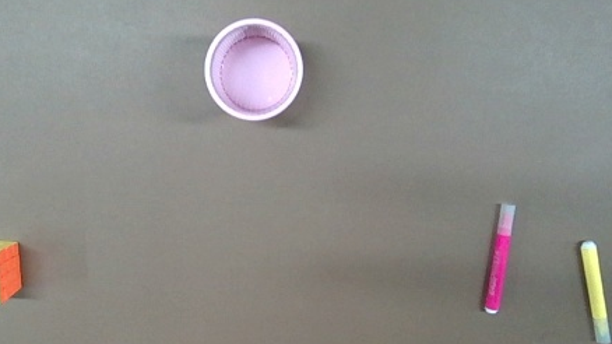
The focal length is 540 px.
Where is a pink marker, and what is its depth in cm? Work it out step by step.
Position in the image: (507, 209)
Edges: (491, 312), (507, 203)
Apparent size = sqrt((507 - 491)^2 + (312 - 203)^2) = 110 px
Real size ≈ 12.9 cm
Distance from the camera = focal length * real size / apparent size = 540 * 12.9 / 110 = 63.3 cm
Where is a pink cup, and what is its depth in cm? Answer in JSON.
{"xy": [252, 62], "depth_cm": 56.6}
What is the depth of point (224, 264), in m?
0.641
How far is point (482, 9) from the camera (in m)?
0.559
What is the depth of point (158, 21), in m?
0.573
